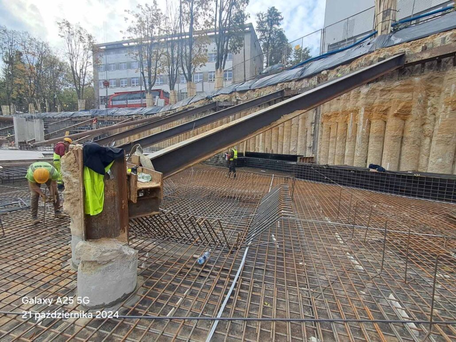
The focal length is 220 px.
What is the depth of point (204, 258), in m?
3.342
